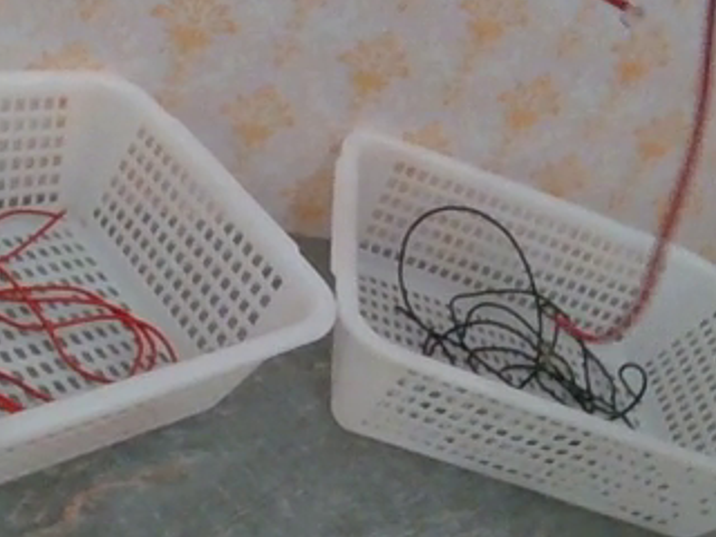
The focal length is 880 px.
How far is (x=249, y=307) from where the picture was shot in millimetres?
535

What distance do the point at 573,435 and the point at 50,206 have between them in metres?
0.381

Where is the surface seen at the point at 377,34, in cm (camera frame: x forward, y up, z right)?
(64.6, 17.0, 1.2)

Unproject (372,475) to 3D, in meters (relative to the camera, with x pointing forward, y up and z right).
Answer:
(0.565, -0.132, 0.008)

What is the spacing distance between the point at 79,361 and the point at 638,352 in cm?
48.3

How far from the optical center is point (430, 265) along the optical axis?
0.747 m

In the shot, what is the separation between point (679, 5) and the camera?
70.9 centimetres

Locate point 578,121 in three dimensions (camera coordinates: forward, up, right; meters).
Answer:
(0.758, 0.122, 0.181)

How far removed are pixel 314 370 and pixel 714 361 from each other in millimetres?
321

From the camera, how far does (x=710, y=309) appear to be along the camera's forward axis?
0.746m

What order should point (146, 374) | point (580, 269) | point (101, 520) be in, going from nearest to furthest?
point (146, 374), point (101, 520), point (580, 269)

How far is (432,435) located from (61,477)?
0.763 feet

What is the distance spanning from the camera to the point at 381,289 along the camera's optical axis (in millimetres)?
714

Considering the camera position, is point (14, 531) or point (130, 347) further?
point (130, 347)

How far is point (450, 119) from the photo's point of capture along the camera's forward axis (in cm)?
71.6

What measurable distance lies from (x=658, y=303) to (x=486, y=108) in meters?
0.223

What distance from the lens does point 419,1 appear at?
2.093 feet

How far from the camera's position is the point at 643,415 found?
0.734 meters

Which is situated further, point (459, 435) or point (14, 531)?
point (459, 435)

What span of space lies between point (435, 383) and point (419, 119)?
0.266 metres

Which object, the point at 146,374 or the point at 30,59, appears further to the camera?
the point at 30,59

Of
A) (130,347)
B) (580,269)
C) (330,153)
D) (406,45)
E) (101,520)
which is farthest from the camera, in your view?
(580,269)

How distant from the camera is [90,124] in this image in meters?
0.593
